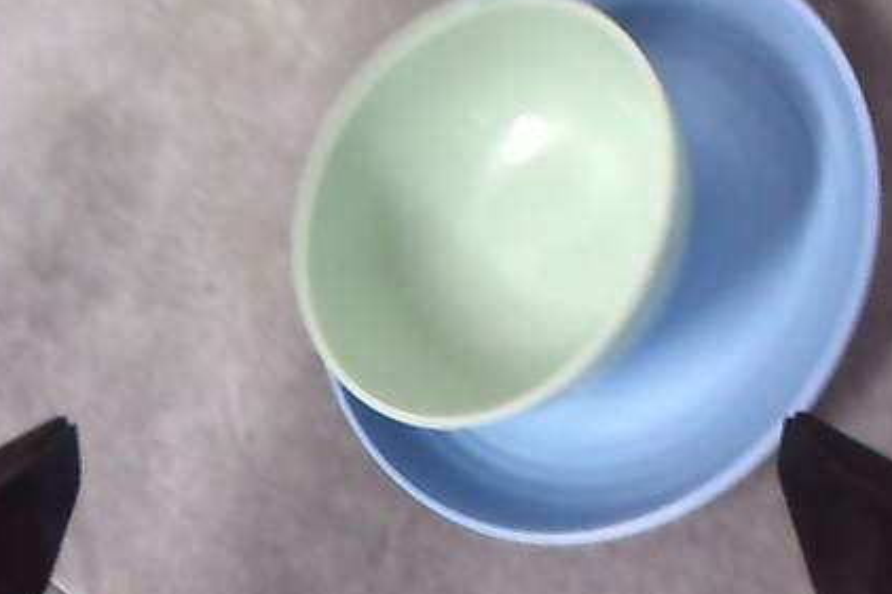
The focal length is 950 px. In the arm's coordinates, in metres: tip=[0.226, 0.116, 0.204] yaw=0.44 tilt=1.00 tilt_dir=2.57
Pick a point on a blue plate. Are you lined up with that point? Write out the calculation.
Blue plate: pixel (649, 440)
Going straight down, the gripper lands at: (864, 552)
Gap right in the image ≈ -0.053 m
Gap up in the image ≈ 0.034 m
Image right, in the arm's axes = (cos(yaw), sin(yaw)) = (cos(0.44), sin(0.44)) = (0.905, 0.426)
Image up, in the arm's axes = (-sin(yaw), cos(yaw)) = (-0.426, 0.905)
Move = gap right × image right + gap up × image up = -0.053 × (0.905, 0.426) + 0.034 × (-0.426, 0.905) = (-0.062, 0.008) m
New position = tip + move = (0.226, 0.116) + (-0.062, 0.008) = (0.164, 0.124) m
Distance to move = √((-0.062)² + 0.008²) = 0.063 m
Lined up (within 0.02 m)? 0.063 ≥ 0.02, so no
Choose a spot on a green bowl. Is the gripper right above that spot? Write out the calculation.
Green bowl: pixel (489, 210)
Going straight down, the gripper lands at: (864, 552)
Gap right in the image ≈ -0.104 m
Gap up in the image ≈ 0.121 m
Image right, in the arm's axes = (cos(yaw), sin(yaw)) = (cos(0.44), sin(0.44)) = (0.905, 0.426)
Image up, in the arm's axes = (-sin(yaw), cos(yaw)) = (-0.426, 0.905)
Move = gap right × image right + gap up × image up = -0.104 × (0.905, 0.426) + 0.121 × (-0.426, 0.905) = (-0.146, 0.065) m
New position = tip + move = (0.226, 0.116) + (-0.146, 0.065) = (0.080, 0.181) m
Distance to move = √((-0.146)² + 0.065²) = 0.160 m
Lined up (within 0.02 m)? 0.160 ≥ 0.02, so no
